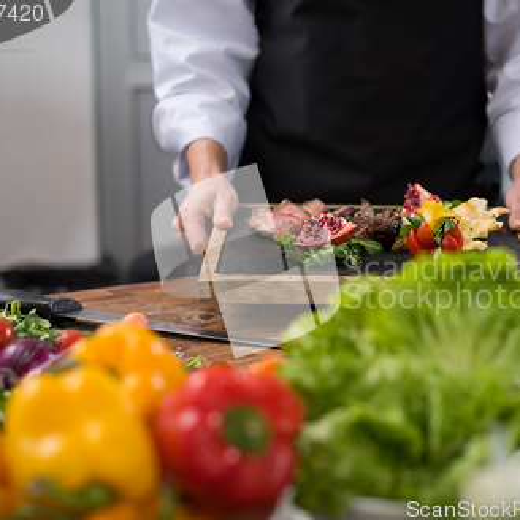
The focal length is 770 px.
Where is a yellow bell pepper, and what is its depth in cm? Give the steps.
Pixel: (78, 443)
Endpoints: (10, 398), (154, 492)
Span in pixels = √((154 − 10)² + (492 − 398)²) = 172 px
Real span ≈ 8.2 cm
Depth = focal length × real span ÷ span in pixels = 770 × 8.2 ÷ 172 = 36.7 cm
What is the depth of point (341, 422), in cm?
40.2
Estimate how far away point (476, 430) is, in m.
0.41
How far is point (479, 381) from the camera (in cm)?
41.0
